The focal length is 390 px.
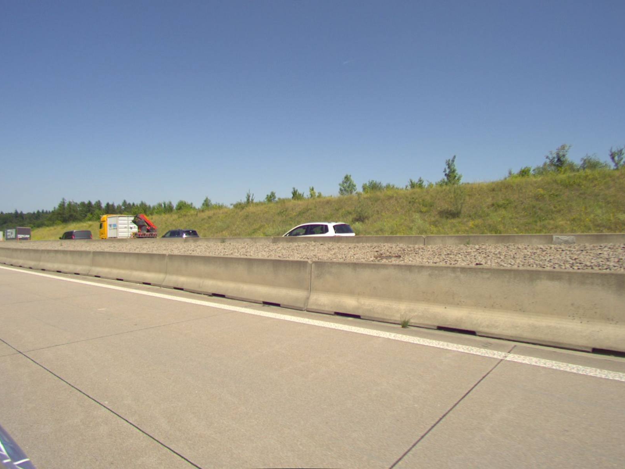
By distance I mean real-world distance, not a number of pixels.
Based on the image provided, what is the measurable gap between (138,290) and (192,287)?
2.00 metres

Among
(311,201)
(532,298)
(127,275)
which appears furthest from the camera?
(311,201)

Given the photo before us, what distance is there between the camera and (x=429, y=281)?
6.53 m

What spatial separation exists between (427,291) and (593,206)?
2682cm

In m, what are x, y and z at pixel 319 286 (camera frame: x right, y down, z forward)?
(0.13, 1.02, 7.84)

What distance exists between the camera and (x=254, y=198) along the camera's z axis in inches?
2493

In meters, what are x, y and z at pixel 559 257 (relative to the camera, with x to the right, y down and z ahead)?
(4.45, 0.40, 7.19)

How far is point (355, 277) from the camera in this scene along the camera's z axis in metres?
7.39

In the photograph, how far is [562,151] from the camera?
3364 cm

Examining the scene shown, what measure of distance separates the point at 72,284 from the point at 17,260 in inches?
509

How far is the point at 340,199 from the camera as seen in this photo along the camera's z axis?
44806 millimetres

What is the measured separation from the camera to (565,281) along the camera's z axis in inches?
213

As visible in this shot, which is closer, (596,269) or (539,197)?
(596,269)

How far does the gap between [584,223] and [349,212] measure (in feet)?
67.8

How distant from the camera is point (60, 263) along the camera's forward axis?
1772 cm

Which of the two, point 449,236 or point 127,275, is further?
point 127,275

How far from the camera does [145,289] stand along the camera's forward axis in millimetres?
11770

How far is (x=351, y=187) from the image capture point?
4817 centimetres

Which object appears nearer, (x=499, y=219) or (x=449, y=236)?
(x=449, y=236)

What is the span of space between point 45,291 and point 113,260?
10.6ft

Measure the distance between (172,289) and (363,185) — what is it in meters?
38.6

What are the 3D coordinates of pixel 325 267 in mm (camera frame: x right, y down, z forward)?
(258, 647, 7828)

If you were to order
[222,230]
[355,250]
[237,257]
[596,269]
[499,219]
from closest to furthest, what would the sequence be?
[596,269]
[355,250]
[237,257]
[499,219]
[222,230]
